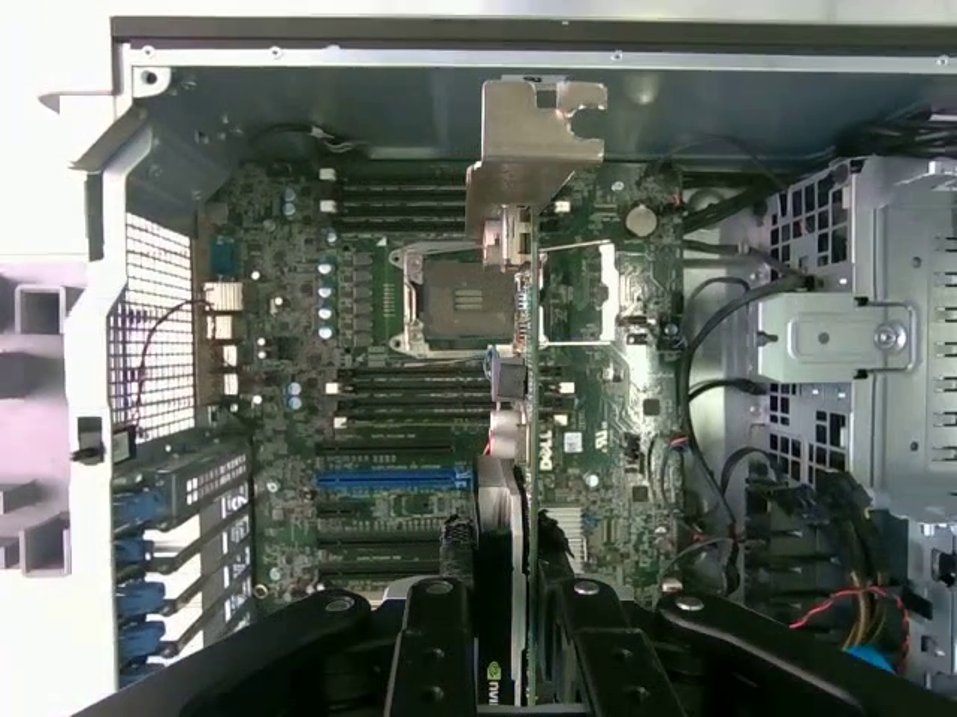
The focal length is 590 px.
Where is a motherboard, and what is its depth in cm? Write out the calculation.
Position in the image: (377, 320)
Endpoints: (236, 386), (672, 372)
Size in the image = sqrt((672 - 236)^2 + (386 - 372)^2) = 436 px
Physical size ≈ 28.5 cm
Distance = focal length * physical size / size in the image = 590 * 28.5 / 436 = 38.6 cm
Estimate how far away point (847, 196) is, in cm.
31.7
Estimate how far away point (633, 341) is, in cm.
38.2
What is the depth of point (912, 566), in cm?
31.5
